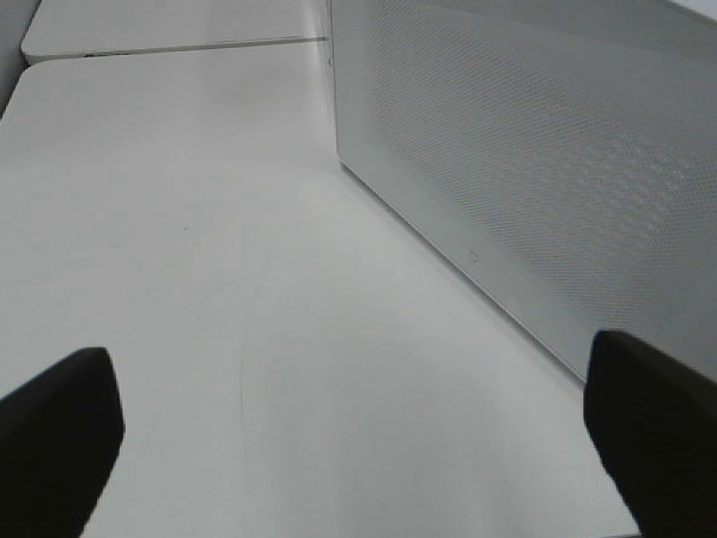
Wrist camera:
Going 500 mm along the direction the fingers point: short of the white box-shaped microwave oven still?
=> no
Tell me which way, left or right, the TCP should go for the white box-shaped microwave oven.
=> right
